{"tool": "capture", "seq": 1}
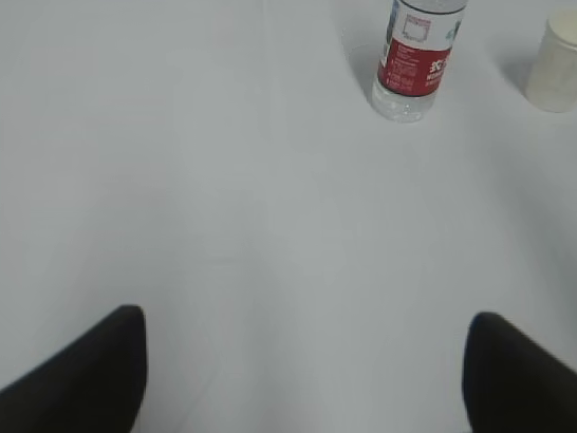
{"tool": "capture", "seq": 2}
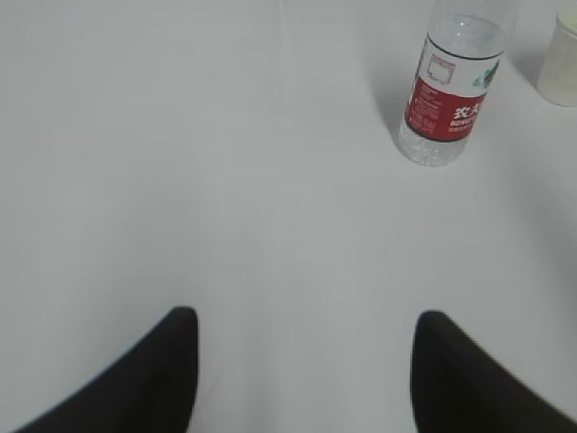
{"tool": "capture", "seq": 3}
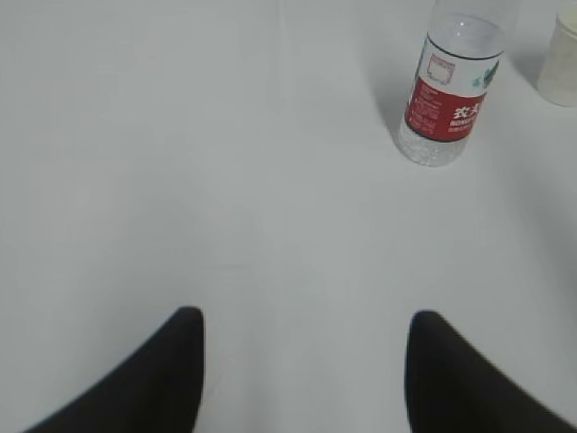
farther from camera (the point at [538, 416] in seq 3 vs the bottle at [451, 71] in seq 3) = The bottle at [451, 71] in seq 3
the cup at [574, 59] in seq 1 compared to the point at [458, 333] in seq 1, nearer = The point at [458, 333] in seq 1
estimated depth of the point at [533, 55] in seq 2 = 628 mm
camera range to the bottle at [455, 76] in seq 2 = 421 mm
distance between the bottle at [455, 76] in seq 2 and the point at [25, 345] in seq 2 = 378 mm
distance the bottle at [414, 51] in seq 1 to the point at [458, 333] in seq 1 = 233 mm
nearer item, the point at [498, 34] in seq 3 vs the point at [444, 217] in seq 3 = The point at [498, 34] in seq 3
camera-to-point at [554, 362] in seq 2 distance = 366 mm
